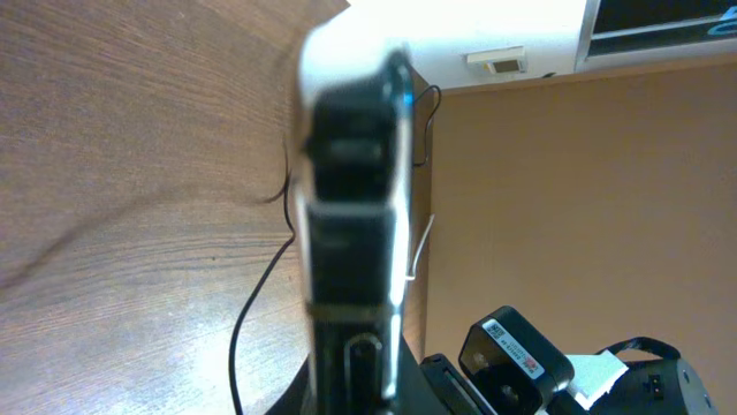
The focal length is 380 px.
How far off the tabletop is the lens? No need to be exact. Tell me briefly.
It's 13 in up.
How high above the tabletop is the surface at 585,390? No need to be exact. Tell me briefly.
It's 13 in up.
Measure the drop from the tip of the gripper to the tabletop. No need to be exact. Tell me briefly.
The drop is 11 in.
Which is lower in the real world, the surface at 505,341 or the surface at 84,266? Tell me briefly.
It's the surface at 84,266.
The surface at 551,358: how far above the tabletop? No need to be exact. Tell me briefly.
Its height is 13 in.
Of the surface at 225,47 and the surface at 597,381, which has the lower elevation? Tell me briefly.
It's the surface at 225,47.
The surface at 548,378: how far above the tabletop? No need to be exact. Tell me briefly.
Its height is 13 in.
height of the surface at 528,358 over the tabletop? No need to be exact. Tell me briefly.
It's 12 in up.
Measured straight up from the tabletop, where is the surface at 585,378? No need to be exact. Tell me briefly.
It's 13 in up.
